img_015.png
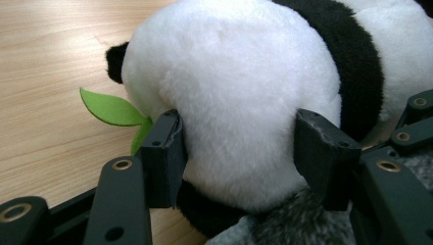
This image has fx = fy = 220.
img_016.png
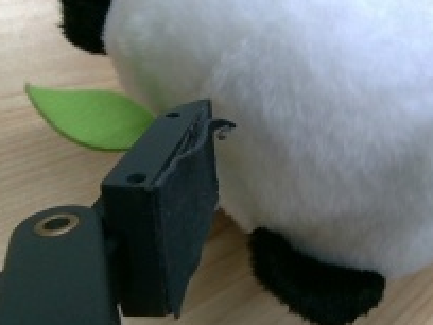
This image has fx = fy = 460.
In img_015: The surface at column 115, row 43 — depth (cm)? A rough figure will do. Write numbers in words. twenty-four centimetres
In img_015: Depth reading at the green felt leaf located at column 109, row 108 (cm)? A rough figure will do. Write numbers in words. eighteen centimetres
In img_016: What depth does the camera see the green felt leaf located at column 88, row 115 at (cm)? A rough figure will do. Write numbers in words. nineteen centimetres
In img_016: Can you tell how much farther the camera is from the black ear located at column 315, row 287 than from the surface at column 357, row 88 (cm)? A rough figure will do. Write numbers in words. two centimetres
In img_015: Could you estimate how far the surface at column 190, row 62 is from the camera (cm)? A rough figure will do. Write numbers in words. ten centimetres
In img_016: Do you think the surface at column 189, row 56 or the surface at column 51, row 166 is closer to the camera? the surface at column 189, row 56
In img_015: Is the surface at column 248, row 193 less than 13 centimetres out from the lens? yes
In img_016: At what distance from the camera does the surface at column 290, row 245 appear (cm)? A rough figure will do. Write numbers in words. fourteen centimetres
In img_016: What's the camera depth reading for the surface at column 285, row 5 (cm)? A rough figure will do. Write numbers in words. twelve centimetres
